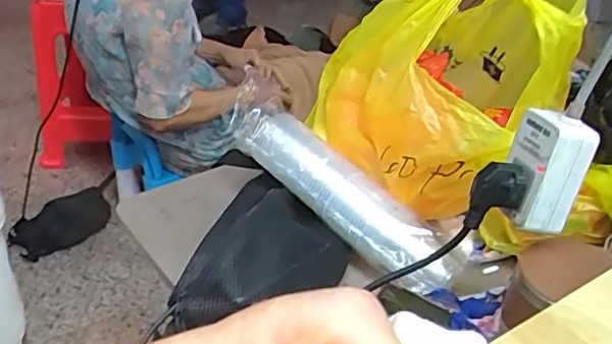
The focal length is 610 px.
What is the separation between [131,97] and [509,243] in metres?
0.81

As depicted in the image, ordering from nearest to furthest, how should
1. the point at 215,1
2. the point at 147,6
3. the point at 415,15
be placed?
the point at 415,15
the point at 147,6
the point at 215,1

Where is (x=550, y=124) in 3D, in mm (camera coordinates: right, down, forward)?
(180, -35, 449)

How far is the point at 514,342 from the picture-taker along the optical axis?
0.35 m

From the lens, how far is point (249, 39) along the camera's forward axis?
2169 millimetres

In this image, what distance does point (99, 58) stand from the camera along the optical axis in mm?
1160

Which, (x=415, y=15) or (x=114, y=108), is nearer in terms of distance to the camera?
(x=415, y=15)

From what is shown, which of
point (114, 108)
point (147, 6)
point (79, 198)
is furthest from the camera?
point (79, 198)

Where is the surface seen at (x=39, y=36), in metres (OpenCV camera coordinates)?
(-0.728, -0.371, 1.657)

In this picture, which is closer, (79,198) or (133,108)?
(133,108)

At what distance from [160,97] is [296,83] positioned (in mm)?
431

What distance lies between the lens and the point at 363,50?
713mm

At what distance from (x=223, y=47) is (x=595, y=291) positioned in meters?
1.15

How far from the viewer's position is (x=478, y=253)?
0.67 m

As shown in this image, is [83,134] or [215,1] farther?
[215,1]

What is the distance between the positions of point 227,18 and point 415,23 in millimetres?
1959

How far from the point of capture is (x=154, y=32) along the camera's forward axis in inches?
42.00

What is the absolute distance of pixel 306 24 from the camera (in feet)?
8.46

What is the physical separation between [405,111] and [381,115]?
1.19 inches

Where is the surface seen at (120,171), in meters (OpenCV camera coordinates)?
(-0.462, -0.001, 1.516)

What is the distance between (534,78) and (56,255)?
1.24m

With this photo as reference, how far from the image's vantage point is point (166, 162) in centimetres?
132.7

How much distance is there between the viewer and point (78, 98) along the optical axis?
1.75 m
